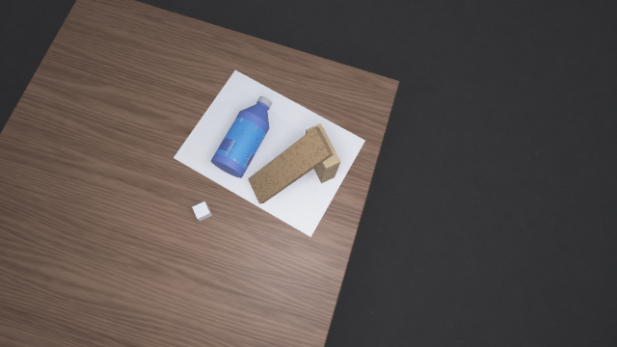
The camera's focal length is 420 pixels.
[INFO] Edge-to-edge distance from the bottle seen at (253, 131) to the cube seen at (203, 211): 8 cm
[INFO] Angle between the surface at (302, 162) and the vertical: 48 degrees
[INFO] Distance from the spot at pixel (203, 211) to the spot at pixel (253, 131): 18 cm
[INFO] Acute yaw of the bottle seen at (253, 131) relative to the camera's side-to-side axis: 64 degrees
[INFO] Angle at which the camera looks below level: 74 degrees
